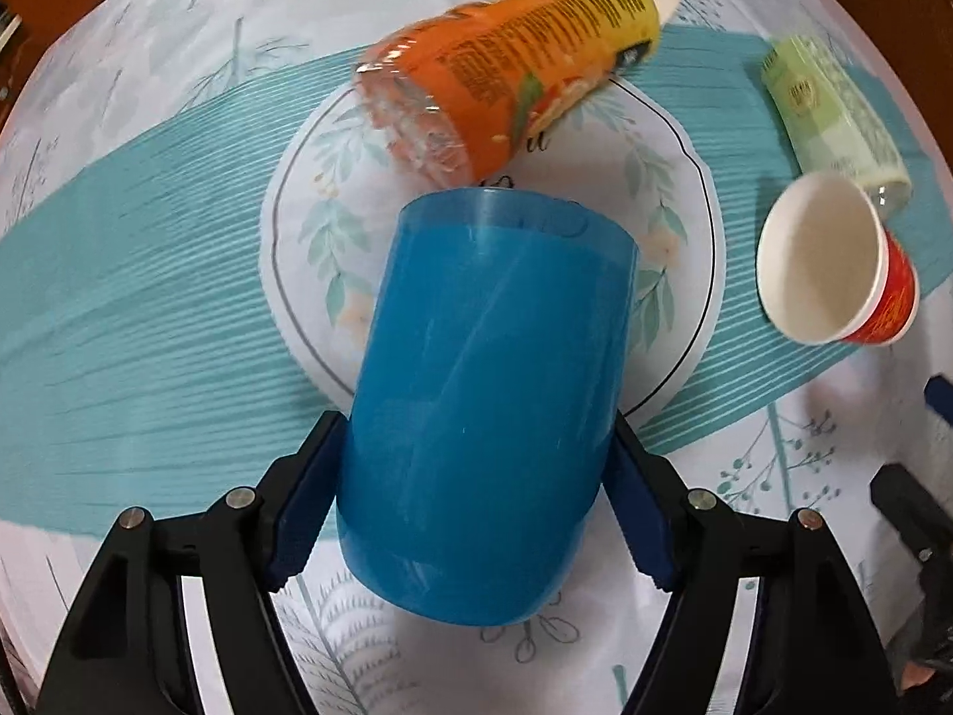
front-most of the blue cup, the orange juice bottle	blue cup
the round white mat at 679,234 distance from viewpoint (inches)	6.1
the blue cup breadth (inches)	2.5
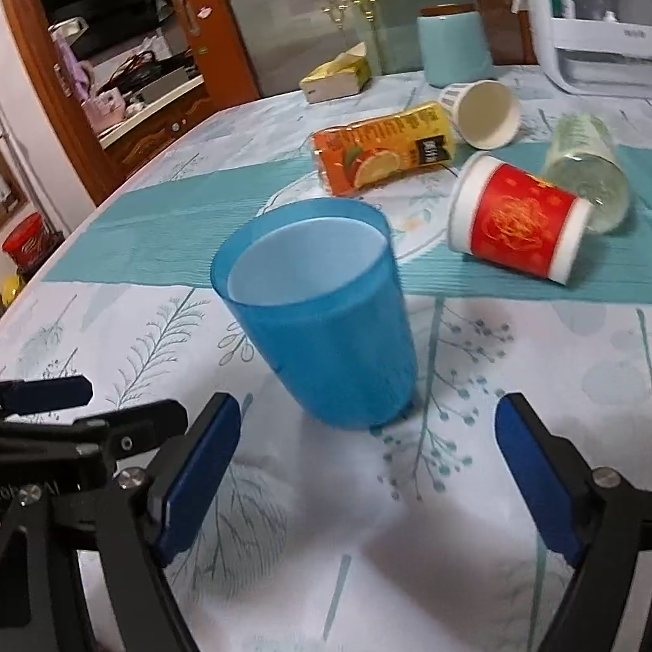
front-most of the checked paper cup at 482,113, the red paper cup at 520,220	red paper cup
the orange juice bottle distance from viewpoint (inches)	12.8
the blue plastic cup at 322,317 breadth (inches)	2.3
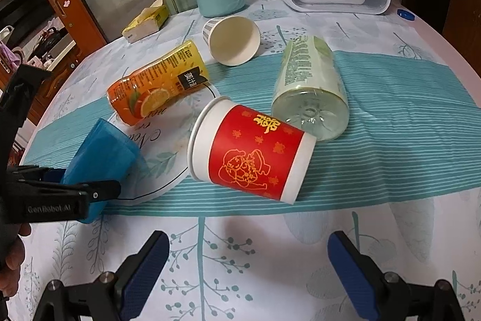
front-most of the teal striped cloth, the table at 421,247	table
the red paper cup distance from viewpoint (inches)	5.1
the red paper cup breadth (inches)	3.0
